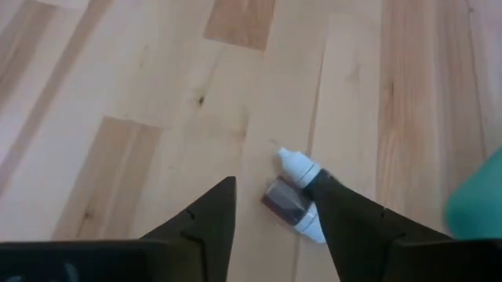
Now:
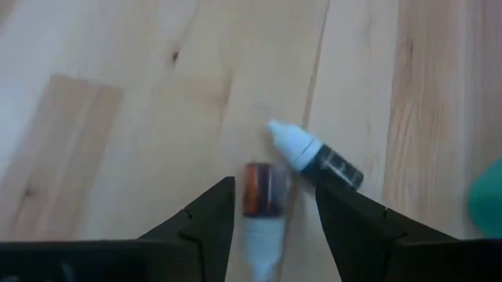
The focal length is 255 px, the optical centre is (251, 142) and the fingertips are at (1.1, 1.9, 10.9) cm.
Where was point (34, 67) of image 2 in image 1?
[89, 111]
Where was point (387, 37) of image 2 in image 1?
[372, 80]
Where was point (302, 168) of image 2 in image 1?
[305, 186]
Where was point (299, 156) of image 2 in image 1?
[302, 176]
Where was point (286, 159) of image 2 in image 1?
[292, 179]
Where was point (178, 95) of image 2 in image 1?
[205, 132]
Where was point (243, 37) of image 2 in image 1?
[255, 84]
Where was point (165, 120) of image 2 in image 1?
[195, 152]
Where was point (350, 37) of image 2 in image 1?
[342, 81]
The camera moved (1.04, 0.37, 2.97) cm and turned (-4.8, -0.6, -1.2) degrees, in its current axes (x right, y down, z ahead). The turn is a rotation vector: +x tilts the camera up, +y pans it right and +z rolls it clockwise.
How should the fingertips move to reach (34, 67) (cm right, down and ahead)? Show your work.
In image 1: (89, 111)
Lens distortion: small
Without the rotation = (89, 111) rotated by (4.8, 0.6, 1.2) degrees = (91, 86)
Parallax in x = 91 - 34 = 57 px
Pixels from centre = 91 - 251 = -160 px
Depth = (focal length * move right - pixels from centre * move ahead) / parallax = (255 * 1.04 - (-160) * 2.97) / 57 = (265.2 - (-475.2)) / 57 = 740.4 / 57 = 13.0 cm
Right of the camera ≈ -11.2 cm
Down from the camera ≈ -3.9 cm
From the fingertips = (right, down, depth) - fingertips = (-11.2, -3.9, 13.0) - (1.1, 1.9, 10.9) = (-12.3, -5.8, 2.1) cm
Between the fingers? no
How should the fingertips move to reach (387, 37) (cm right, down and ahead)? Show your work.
In image 1: (372, 80)
Lens distortion: small
Without the rotation = (372, 80) rotated by (4.8, 0.6, 1.2) degrees = (380, 59)
Parallax in y = 59 - 37 = 22 px
Pixels from centre = 59 - 142 = -83 px
Depth = (focal length * move down - pixels from centre * move ahead) / parallax = (255 * 0.37 - (-83) * 2.97) / 22 = (94.35 - (-246.51)) / 22 = 340.86 / 22 = 15.5 cm
Right of the camera = (x - centre x) * depth / focal length = (387 - 251) * 15.5 / 255 = 8.3 cm
Down from the camera = (y - centre y) * depth / focal length = (37 - 142) * 15.5 / 255 = -6.4 cm
From the fingertips = (right, down, depth) - fingertips = (8.3, -6.4, 15.5) - (1.1, 1.9, 10.9) = (7.2, -8.3, 4.6) cm
Between the fingers? no
